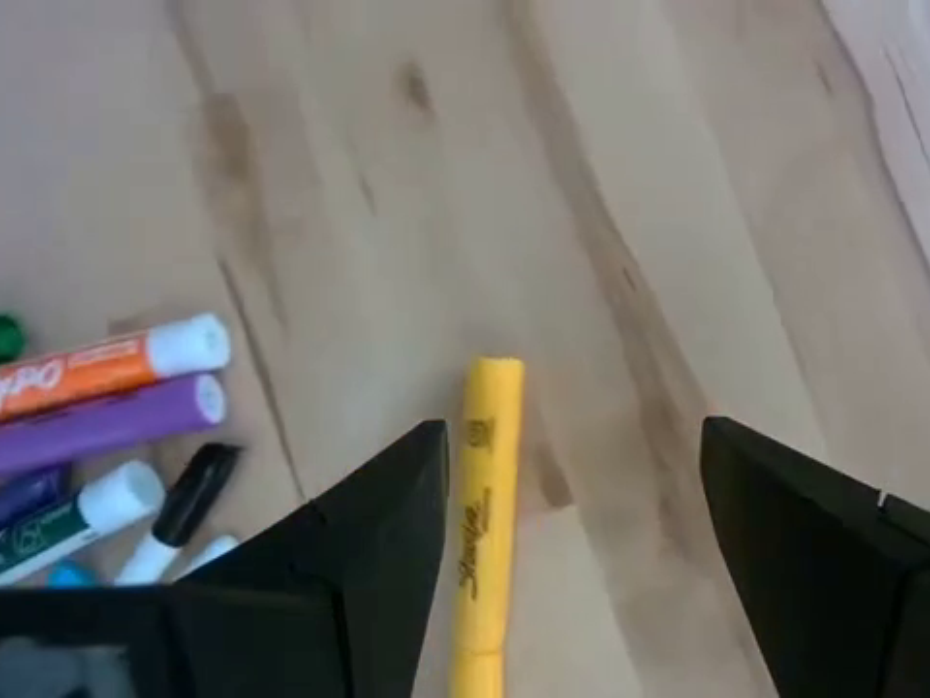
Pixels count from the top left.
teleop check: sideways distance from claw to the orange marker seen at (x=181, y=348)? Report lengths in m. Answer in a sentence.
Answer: The arm's lateral step to align the jaws with the orange marker seen at (x=181, y=348) is 0.12 m to the left.
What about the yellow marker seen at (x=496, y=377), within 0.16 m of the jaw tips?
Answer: Yes.
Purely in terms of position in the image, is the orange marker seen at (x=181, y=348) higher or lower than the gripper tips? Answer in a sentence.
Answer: The orange marker seen at (x=181, y=348) is higher in the image.
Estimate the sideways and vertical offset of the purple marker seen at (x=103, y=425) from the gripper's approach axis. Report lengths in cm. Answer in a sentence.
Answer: Aligning the claw with the purple marker seen at (x=103, y=425) in the gripper's own frame takes 15 cm to the left and 4 cm down.
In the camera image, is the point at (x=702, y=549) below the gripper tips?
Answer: Yes.
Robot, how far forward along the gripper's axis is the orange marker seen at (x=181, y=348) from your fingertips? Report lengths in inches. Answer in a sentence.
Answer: Along the tool axis, the orange marker seen at (x=181, y=348) sits beyond the tool tip by 4 in.
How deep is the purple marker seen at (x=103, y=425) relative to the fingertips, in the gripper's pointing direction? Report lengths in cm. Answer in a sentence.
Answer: Ignoring sideways offset, the purple marker seen at (x=103, y=425) is ahead of the fingertips along the gripper's axis by 8 cm.
